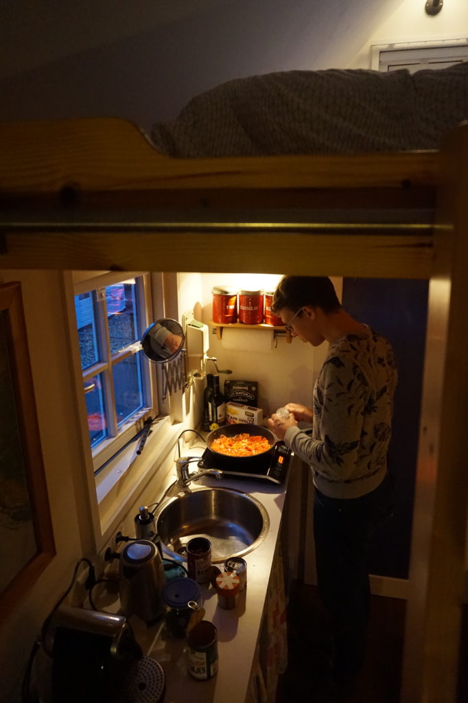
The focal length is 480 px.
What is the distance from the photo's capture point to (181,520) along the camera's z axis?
1908 millimetres

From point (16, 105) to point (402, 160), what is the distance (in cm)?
67

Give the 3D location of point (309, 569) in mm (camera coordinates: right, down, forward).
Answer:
(401, 1151, 2516)

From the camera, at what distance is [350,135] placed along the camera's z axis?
2.04ft

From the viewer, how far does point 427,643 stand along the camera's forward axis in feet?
1.30

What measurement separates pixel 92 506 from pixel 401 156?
3.78 ft

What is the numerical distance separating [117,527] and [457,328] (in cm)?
140

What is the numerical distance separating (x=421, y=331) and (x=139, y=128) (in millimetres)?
1753

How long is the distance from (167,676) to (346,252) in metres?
1.10

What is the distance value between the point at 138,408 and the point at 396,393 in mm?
1159

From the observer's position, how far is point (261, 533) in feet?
5.51

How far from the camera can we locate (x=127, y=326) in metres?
1.92

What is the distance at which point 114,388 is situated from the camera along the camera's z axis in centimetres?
180

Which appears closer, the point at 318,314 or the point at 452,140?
the point at 452,140

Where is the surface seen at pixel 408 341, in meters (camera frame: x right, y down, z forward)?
(0.77, -0.04, 2.10)

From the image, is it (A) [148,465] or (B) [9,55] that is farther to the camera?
(A) [148,465]

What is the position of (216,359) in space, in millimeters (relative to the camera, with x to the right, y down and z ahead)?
(-89, 40, 2410)

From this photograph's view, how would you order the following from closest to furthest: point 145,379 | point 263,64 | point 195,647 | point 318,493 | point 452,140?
point 452,140, point 195,647, point 263,64, point 318,493, point 145,379

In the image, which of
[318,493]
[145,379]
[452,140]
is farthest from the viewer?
[145,379]

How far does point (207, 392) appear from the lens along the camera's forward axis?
2408 mm

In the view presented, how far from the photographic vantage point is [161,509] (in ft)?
5.85

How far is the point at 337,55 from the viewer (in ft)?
6.82
